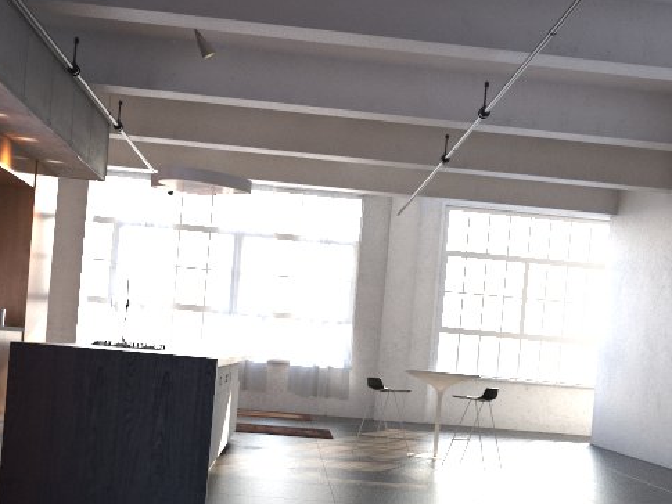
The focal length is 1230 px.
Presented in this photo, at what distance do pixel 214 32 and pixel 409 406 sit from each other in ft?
33.4

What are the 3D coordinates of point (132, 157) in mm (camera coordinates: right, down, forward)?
(-2908, -1336, 18046)

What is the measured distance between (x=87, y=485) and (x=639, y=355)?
10861 mm

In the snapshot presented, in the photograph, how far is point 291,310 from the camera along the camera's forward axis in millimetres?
20807

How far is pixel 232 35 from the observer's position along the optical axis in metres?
12.0

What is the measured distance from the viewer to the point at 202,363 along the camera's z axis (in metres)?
6.94

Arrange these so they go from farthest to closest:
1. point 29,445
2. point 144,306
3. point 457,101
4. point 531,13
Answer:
point 144,306 → point 457,101 → point 531,13 → point 29,445

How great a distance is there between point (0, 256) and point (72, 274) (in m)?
5.39

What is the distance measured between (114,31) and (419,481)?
5.28 metres

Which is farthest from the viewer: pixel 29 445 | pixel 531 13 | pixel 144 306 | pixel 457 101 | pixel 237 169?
pixel 144 306

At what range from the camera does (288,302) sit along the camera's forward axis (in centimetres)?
2083

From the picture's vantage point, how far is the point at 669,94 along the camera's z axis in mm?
12543

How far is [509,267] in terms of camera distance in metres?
21.2

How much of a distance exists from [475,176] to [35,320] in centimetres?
765

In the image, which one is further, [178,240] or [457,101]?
[178,240]

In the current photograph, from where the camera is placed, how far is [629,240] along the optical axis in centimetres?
1738

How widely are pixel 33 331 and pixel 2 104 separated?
12.4ft

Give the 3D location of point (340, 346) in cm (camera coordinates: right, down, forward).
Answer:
(7, 159, 2056)

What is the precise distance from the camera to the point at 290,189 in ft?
68.8

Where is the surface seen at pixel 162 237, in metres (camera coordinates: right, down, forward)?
(-2.86, -0.22, 20.72)

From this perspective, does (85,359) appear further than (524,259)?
No

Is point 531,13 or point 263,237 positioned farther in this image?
point 263,237

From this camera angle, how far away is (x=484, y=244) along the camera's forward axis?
69.6 ft
